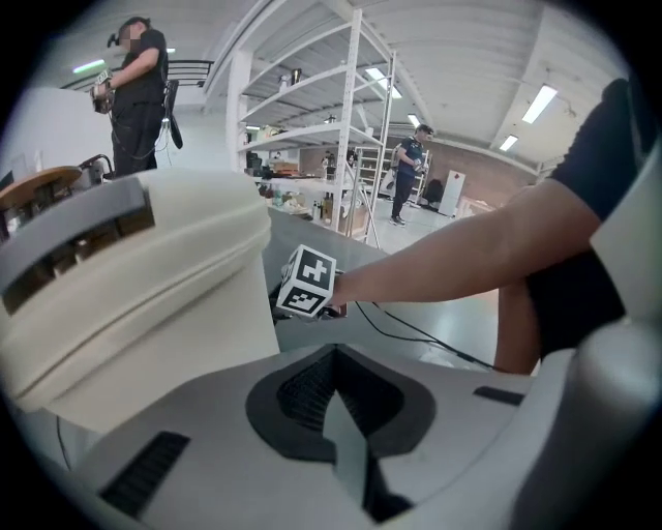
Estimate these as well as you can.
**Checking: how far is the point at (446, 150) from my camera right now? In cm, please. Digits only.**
357.3

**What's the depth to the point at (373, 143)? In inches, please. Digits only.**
45.4

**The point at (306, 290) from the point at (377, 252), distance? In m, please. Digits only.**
0.768

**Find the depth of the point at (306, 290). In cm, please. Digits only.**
20.9

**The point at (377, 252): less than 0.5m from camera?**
No

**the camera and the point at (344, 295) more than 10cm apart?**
Yes

